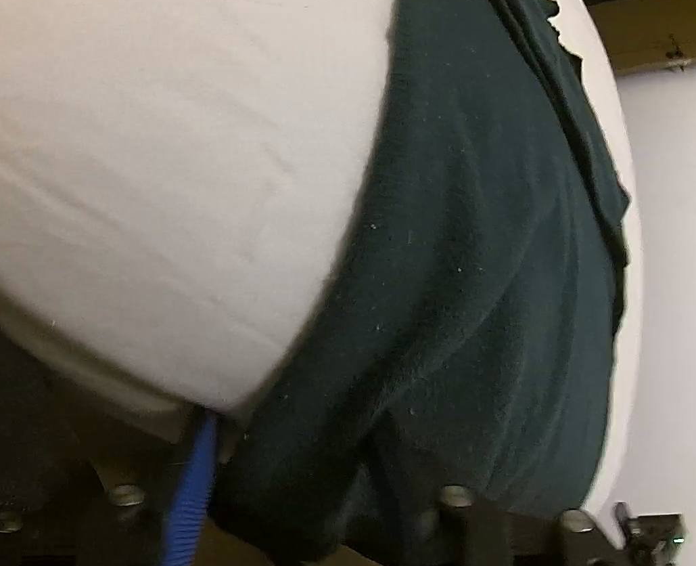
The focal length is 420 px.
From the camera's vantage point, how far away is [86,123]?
79 mm

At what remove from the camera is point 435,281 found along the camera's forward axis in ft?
0.489

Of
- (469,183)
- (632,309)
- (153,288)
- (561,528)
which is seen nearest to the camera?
(561,528)

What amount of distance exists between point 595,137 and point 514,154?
252 millimetres

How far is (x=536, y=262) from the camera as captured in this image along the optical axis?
0.751ft

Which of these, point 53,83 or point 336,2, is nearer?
point 53,83

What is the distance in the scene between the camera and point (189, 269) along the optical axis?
101 millimetres

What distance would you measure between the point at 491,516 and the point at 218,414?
83 mm

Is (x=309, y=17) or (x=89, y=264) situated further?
(x=309, y=17)

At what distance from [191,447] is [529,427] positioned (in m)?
0.203

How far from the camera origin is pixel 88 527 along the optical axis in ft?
0.177

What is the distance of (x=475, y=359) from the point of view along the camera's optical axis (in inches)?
6.76

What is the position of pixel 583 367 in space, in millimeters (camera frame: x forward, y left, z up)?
(311, -202, -67)

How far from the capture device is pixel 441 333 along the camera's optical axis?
144 mm

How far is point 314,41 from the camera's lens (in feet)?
0.408

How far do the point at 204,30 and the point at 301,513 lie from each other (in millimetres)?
147

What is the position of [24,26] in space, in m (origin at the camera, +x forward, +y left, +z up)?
(0.063, 0.073, 0.064)

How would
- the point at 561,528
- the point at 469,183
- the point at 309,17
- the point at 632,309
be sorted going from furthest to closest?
the point at 632,309 > the point at 469,183 > the point at 309,17 > the point at 561,528

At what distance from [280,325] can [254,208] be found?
0.034 meters

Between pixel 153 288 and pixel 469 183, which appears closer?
pixel 153 288

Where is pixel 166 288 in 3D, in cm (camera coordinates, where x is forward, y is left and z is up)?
(9.8, 4.5, -0.1)

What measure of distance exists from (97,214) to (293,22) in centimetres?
8.8

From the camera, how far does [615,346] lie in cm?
44.3
